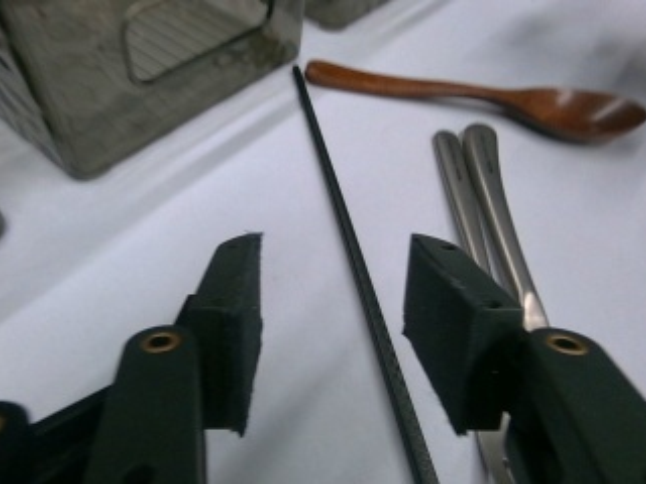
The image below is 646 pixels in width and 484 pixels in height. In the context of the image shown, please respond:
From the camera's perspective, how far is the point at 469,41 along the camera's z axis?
0.962 ft

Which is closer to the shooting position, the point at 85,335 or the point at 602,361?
the point at 602,361

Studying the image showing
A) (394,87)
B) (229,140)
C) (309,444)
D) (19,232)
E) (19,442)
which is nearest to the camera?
(19,442)

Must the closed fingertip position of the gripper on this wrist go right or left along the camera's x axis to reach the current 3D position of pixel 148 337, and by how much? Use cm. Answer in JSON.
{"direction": "left", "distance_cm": 3.1}

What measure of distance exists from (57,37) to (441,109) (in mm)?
186

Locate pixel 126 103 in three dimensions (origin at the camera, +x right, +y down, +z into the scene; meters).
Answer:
(-0.080, -0.056, 0.173)

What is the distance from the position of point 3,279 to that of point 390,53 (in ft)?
0.779

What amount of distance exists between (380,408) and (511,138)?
6.54 inches

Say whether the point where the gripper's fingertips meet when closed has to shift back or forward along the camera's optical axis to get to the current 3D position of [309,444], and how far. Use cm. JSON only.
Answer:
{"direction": "forward", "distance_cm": 2.2}

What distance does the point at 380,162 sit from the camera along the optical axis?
214 mm

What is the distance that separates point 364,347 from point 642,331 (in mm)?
113

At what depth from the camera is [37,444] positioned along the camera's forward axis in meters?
0.056

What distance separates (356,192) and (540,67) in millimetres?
174

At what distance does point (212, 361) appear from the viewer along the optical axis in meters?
0.072

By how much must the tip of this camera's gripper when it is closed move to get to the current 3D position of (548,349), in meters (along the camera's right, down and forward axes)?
(0.031, 0.009, -0.046)

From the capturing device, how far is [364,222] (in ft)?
0.625

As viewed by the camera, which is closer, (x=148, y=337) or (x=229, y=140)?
(x=148, y=337)

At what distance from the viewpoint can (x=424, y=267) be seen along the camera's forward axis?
9.0 cm

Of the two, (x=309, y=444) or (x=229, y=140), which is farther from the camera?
(x=229, y=140)

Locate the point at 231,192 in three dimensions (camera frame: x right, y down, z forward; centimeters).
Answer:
(-4.0, -2.2, 19.0)

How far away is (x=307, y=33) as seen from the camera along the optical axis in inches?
10.77

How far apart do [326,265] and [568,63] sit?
234 millimetres

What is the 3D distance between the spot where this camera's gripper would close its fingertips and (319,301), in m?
0.054

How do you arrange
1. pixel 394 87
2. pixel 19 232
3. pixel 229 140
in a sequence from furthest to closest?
pixel 394 87
pixel 229 140
pixel 19 232

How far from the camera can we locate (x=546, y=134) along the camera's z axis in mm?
245

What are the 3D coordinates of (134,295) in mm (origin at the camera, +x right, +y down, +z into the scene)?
(-69, 19, 155)

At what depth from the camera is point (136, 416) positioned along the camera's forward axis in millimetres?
53
